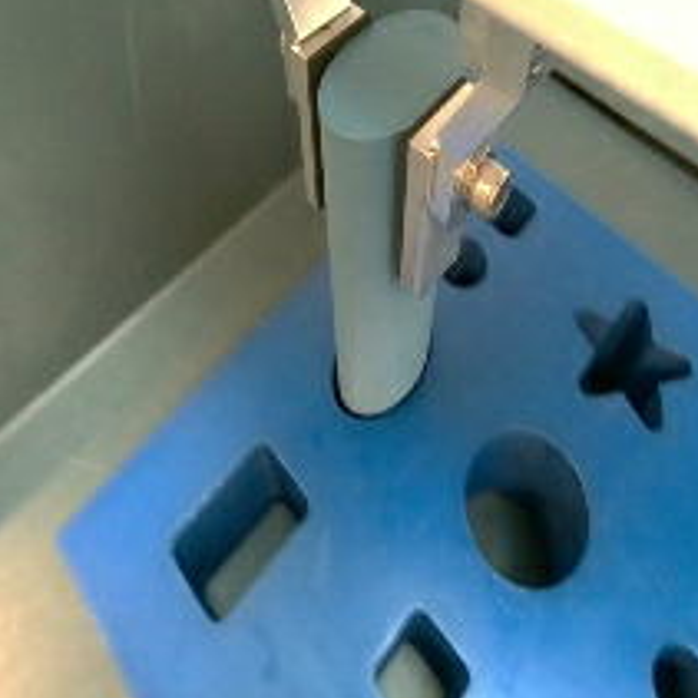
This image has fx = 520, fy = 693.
Which of the two, the surface at 127,21 or the surface at 640,90, is further from the camera?
(a) the surface at 127,21
(b) the surface at 640,90
(a)
Depth estimate for the surface at 107,501, please.
(a) 18 centimeters
(b) 27 centimeters
(a)
Along the viewing direction, how far away is the surface at 580,276?
(a) 15 centimeters
(b) 22 centimeters
(b)
what is distance of the surface at 669,269 to the camera
(a) 14 centimeters
(b) 28 centimeters
(b)
Give the depth of the surface at 51,206 relative to the camera.
(a) 23 centimeters
(b) 13 centimeters
(a)
